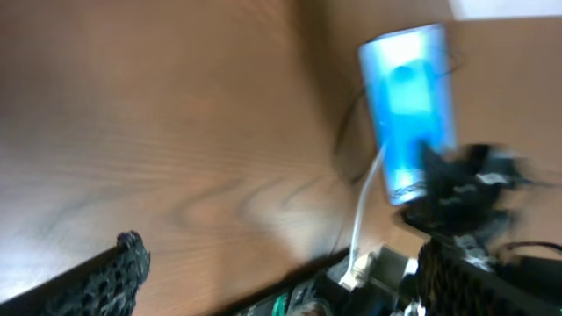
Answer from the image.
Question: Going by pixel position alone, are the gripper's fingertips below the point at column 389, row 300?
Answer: No.

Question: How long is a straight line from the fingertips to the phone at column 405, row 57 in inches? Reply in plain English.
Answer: Around 10 in to the phone at column 405, row 57.

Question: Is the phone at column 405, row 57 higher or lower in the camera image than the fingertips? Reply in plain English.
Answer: In the camera image, the phone at column 405, row 57 appears higher than the fingertips.

